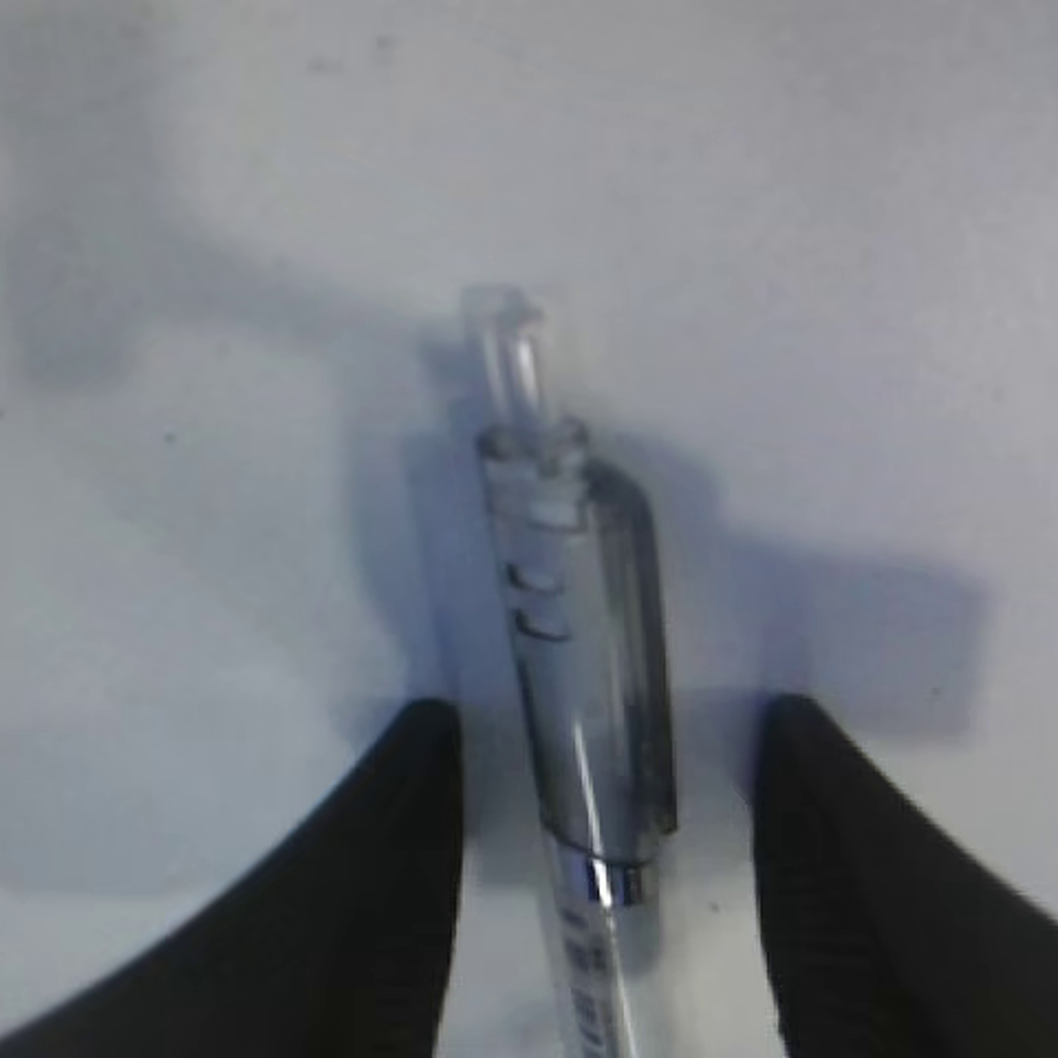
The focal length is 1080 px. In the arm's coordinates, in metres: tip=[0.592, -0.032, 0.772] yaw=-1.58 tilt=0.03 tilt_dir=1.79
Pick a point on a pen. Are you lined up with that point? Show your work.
Pen: pixel (571, 519)
Spot straight below the gripper: (610, 778)
Gap right in the image ≈ -0.004 m
Gap up in the image ≈ 0.035 m
Image right, in the arm's axes = (cos(yaw), sin(yaw)) = (cos(-1.58), sin(-1.58)) = (-0.009, -1.000)
Image up, in the arm's axes = (-sin(yaw), cos(yaw)) = (1.000, -0.009)
Move = gap right · image right + gap up · image up = -0.004 · (-0.009, -1.000) + 0.035 · (1.000, -0.009) = (0.035, 0.004) m
New position = tip + move = (0.592, -0.032) + (0.035, 0.004) = (0.627, -0.028) m
Length of the move = √(0.035² + 0.004²) = 0.035 m
Lined up (within 0.02 m)? 0.035 ≥ 0.02, so no
